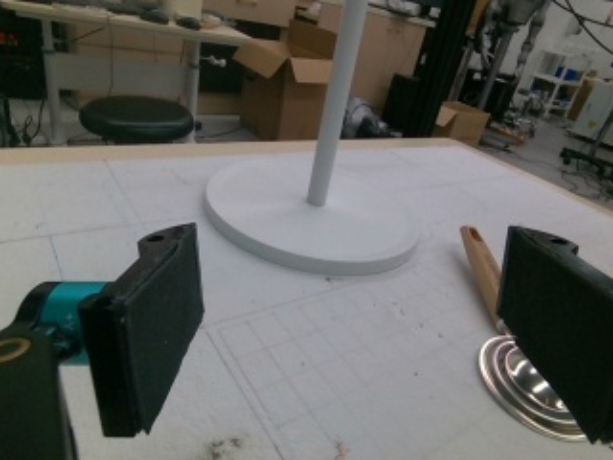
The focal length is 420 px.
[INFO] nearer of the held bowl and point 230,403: Not in view.
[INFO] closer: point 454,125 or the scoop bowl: scoop bowl
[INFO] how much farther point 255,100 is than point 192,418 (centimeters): 224.0
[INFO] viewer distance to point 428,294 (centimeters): 32.3
